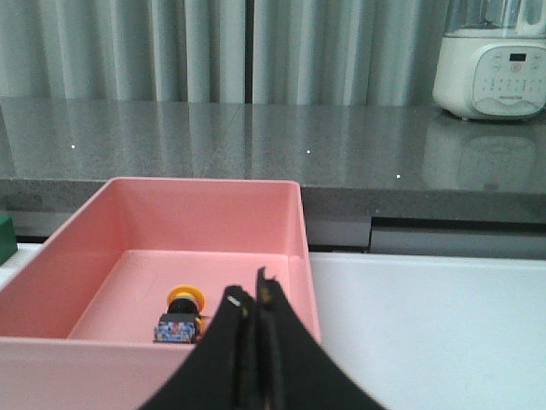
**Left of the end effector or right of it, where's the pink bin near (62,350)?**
left

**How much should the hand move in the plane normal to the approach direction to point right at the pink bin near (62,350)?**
left: 4.7in, down: 5.0in

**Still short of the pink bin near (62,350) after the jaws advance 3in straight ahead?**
yes

